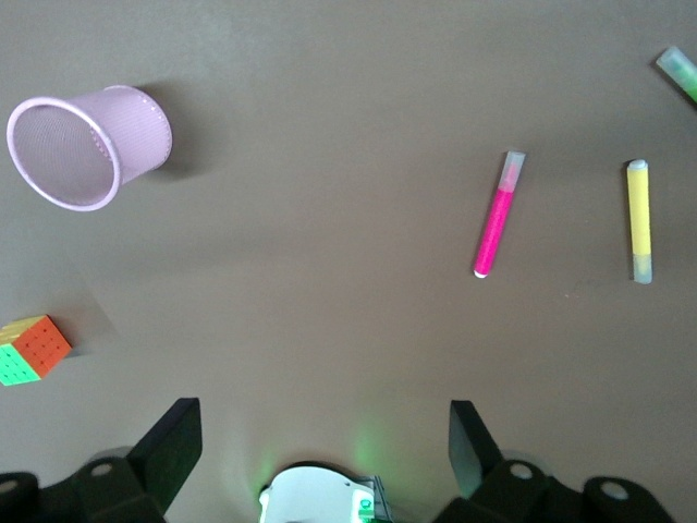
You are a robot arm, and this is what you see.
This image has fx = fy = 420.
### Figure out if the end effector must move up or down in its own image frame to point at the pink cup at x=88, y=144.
Camera frame says up.

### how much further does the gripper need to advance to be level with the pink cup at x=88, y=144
Looks like 255 mm.

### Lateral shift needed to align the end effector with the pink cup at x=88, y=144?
244 mm left, more or less.

